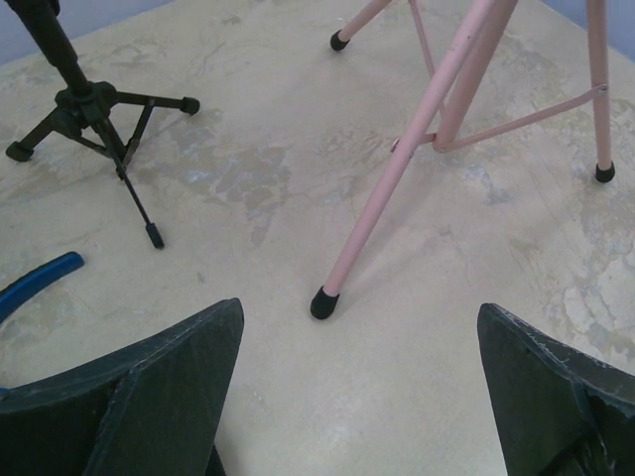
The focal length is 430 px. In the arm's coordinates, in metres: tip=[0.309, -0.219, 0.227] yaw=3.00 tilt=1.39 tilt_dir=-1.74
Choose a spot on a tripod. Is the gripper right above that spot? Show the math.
Tripod: pixel (86, 99)
Where the gripper would land: (339, 414)
Error right in the picture ≈ -0.202 m
Error up in the picture ≈ 0.200 m
Picture right, in the arm's axes = (cos(yaw), sin(yaw)) = (cos(3.00), sin(3.00)) = (-0.990, 0.141)
Picture up, in the arm's axes = (-sin(yaw), cos(yaw)) = (-0.141, -0.990)
Move = error right × picture right + error up × picture up = -0.202 × (-0.990, 0.141) + 0.200 × (-0.141, -0.990) = (0.172, -0.226) m
Goal = tip + move = (0.309, -0.219) + (0.172, -0.226) = (0.481, -0.445) m
Length of the move = √(0.172² + (-0.226)²) = 0.284 m
Lined up (within 0.02 m)? 0.284 ≥ 0.02, so no
